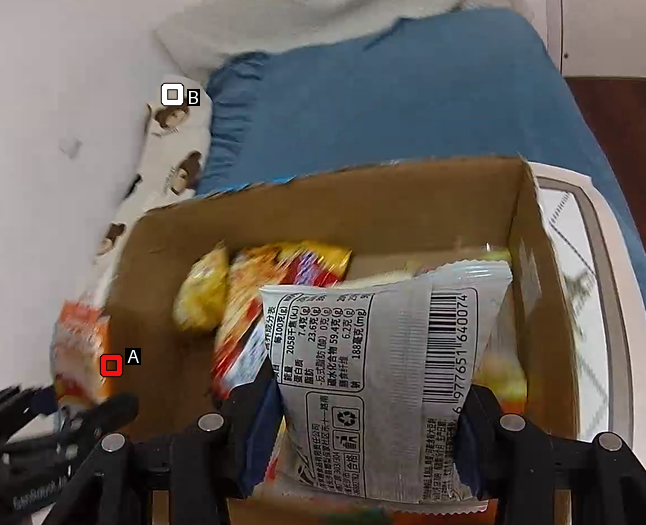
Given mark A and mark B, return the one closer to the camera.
mark A
